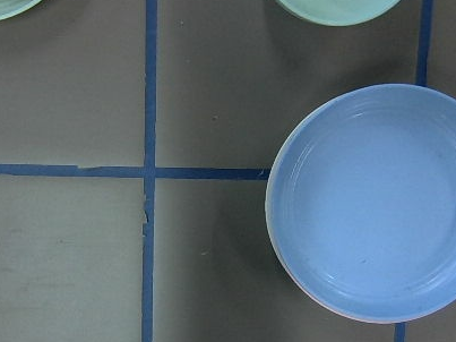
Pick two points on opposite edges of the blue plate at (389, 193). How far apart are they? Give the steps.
Actual size ≈ 20.6 cm
Edge pixels: (337, 99), (441, 307)
Size in pixels = √((441 - 337)² + (307 - 99)²) = 233 px
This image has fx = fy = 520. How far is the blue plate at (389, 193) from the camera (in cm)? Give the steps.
Distance = focal length · actual size / size in pixels = 520 · 20.6 / 233 = 46.0 cm
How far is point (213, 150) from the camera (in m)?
0.473
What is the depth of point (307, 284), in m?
0.460
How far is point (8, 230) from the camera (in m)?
0.475
